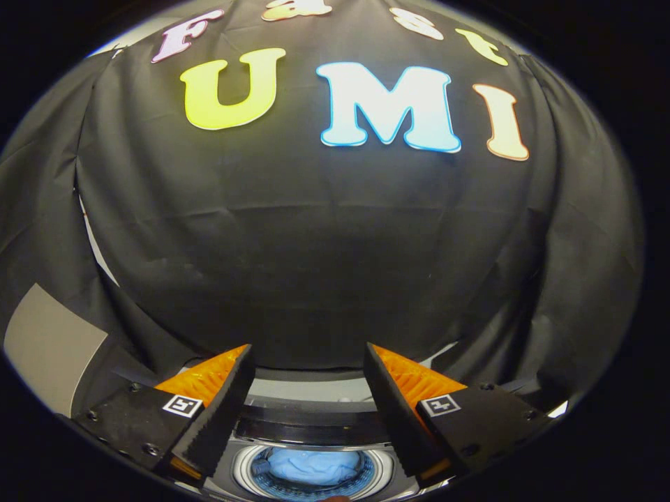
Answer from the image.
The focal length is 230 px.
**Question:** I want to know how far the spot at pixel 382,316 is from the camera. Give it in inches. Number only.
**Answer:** 30.6

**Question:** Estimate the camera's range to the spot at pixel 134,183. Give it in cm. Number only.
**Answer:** 49.0

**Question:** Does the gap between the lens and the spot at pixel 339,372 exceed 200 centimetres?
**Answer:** no

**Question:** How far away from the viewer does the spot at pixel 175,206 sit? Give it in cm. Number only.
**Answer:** 57.1

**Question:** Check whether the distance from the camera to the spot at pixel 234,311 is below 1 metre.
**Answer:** yes

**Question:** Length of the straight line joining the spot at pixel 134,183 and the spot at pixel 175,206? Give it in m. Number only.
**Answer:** 0.195

